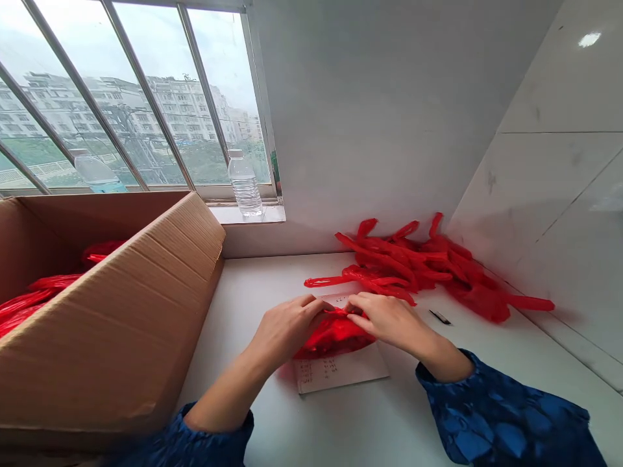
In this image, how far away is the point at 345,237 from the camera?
22.42 inches

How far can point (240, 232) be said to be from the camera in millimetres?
637

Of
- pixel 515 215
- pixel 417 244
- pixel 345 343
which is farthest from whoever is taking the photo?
pixel 417 244

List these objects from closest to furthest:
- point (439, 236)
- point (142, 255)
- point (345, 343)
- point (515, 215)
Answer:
1. point (142, 255)
2. point (345, 343)
3. point (515, 215)
4. point (439, 236)

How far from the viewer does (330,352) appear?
1.172 feet

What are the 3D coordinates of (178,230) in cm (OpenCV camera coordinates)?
(-22.1, -0.7, 36.8)

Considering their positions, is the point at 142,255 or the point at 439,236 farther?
the point at 439,236

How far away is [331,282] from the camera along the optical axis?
0.490m

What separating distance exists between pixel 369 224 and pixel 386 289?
0.269 metres

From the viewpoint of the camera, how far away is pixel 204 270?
38.5 cm

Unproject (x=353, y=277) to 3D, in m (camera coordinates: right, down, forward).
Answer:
(0.100, 0.139, 0.477)

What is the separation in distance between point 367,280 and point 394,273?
0.130 metres

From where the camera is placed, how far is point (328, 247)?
2.171ft

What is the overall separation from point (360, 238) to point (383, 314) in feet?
1.166

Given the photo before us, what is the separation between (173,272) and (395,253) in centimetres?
45.3

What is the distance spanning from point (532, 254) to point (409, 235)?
302 millimetres

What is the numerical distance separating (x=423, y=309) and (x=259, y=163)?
2.434 ft

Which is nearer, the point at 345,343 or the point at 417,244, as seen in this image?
the point at 345,343

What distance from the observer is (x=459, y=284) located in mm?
474

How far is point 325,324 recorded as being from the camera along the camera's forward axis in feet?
1.103

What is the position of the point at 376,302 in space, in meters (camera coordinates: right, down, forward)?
(0.095, 0.134, 0.290)

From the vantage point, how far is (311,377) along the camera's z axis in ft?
1.089
